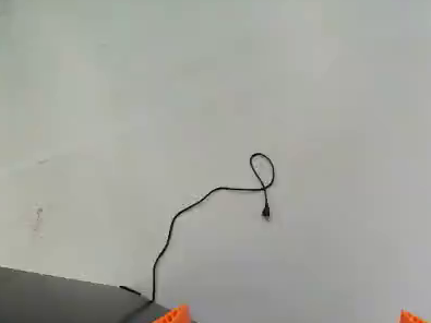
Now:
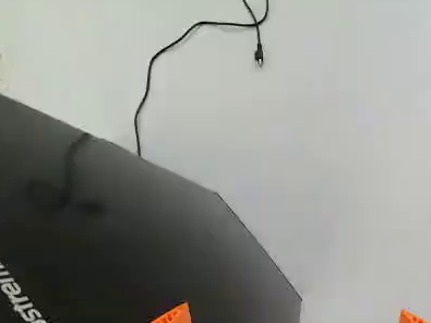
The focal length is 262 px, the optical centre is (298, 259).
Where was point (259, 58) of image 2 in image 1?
[266, 214]
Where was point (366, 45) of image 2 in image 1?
[357, 201]
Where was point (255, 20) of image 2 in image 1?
[263, 185]
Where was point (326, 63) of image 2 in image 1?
[324, 217]
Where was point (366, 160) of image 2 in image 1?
[368, 300]
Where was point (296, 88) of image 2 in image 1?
[298, 238]
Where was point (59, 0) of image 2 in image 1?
[100, 171]
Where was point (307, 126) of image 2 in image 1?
[310, 269]
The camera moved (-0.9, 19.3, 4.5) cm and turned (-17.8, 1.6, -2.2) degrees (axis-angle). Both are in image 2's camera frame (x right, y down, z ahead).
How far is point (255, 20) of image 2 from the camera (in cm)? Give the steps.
Match in image 1: (263, 185)
Lens distortion: too large to triangulate
Depth ≈ 84.1 cm
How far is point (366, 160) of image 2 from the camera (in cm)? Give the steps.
Match in image 1: (368, 300)
Lens distortion: small
Corrected for the turn = (368, 300) rotated by (17.8, -1.6, 2.2) degrees = (360, 220)
Disparity in y = 220 - 160 = 60 px
Pixels from centre = 220 - 259 = -39 px
Depth = (focal length · move down - pixels from centre · move ahead) / disparity = (262 · 19.3 - (-39) · 4.5) / 60 = (5056.6 - (-175.5)) / 60 = 5232.1 / 60 = 87.2 cm
